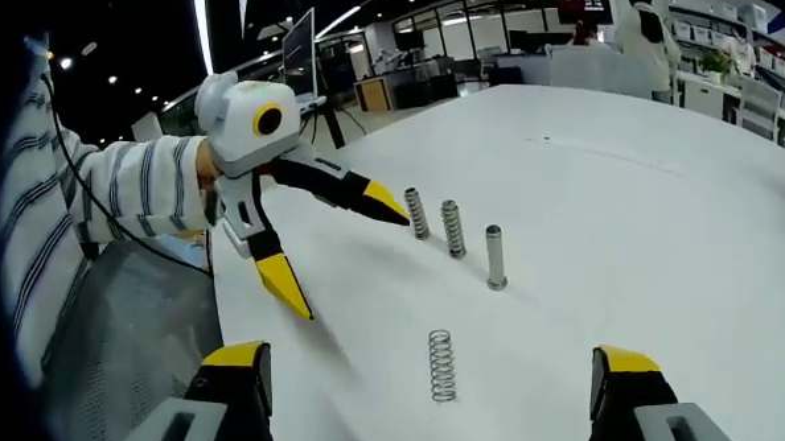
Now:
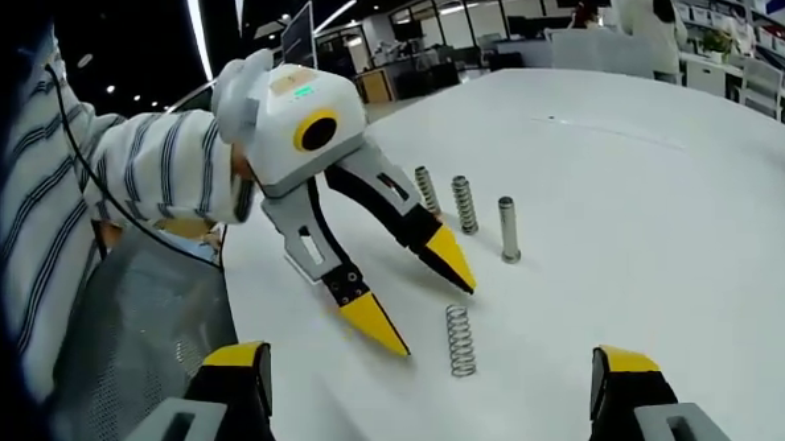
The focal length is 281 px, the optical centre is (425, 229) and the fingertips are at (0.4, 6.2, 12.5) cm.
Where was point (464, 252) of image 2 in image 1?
[450, 277]
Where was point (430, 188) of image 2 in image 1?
[419, 209]
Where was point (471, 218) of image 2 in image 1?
[458, 242]
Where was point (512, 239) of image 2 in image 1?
[498, 267]
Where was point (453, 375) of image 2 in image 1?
[434, 400]
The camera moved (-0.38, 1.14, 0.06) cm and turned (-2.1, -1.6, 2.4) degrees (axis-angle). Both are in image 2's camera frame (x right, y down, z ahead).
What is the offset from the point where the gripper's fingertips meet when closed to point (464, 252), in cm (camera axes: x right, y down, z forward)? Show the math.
In image 1: (450, 277)
Lens distortion: small
Corrected for the turn = (450, 277) rotated by (2.1, 1.6, -2.4) degrees = (460, 265)
Parallax in y = 265 - 252 = 13 px
Pixels from centre = 265 - 229 = 36 px
Depth = (focal length * move down - pixels from centre * move ahead) / parallax = (281 * 1.14 - 36 * 0.06) / 13 = (320.34 - 2.16) / 13 = 318.18 / 13 = 24.5 cm
Right of the camera = (x - centre x) * depth / focal length = (464 - 425) * 24.5 / 281 = 3.4 cm
Down from the camera = (y - centre y) * depth / focal length = (252 - 229) * 24.5 / 281 = 2.0 cm
Offset = (right, down, depth) - fingertips = (3.4, 2.0, 24.5) - (0.4, 6.2, 12.5) = (3.0, -4.2, 12.0) cm
Would the fingertips close on that exact spot? no
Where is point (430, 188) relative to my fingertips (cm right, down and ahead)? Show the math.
In image 1: (419, 209)
Lens distortion: small
Corrected for the turn = (419, 209) rotated by (2.1, 1.6, -2.4) degrees = (426, 199)
Parallax in y = 199 - 188 = 11 px
Pixels from centre = 199 - 229 = -30 px
Depth = (focal length * move down - pixels from centre * move ahead) / parallax = (281 * 1.14 - (-30) * 0.06) / 11 = (320.34 - (-1.8)) / 11 = 322.14 / 11 = 29.3 cm
Right of the camera = (x - centre x) * depth / focal length = (430 - 425) * 29.3 / 281 = 0.5 cm
Down from the camera = (y - centre y) * depth / focal length = (188 - 229) * 29.3 / 281 = -4.3 cm
Offset = (right, down, depth) - fingertips = (0.5, -4.3, 29.3) - (0.4, 6.2, 12.5) = (0.1, -10.5, 16.8) cm
Would the fingertips close on that exact spot? no
